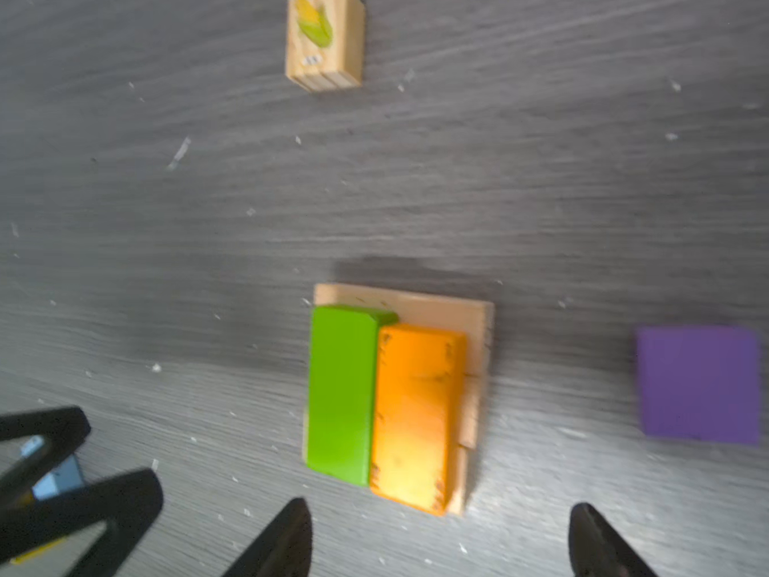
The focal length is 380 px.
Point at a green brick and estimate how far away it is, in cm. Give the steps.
Pixel: (343, 325)
Endpoints: (326, 473), (356, 307)
Span in the image = √((356 - 326)² + (473 - 307)²) = 169 px
Actual span ≈ 6.2 cm
Depth = focal length · actual span / span in the image = 380 · 6.2 / 169 = 13.9 cm
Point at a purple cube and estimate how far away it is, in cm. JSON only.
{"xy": [697, 361], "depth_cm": 11.1}
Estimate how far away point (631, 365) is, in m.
0.131
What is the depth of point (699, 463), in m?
0.125
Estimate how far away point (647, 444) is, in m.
0.130
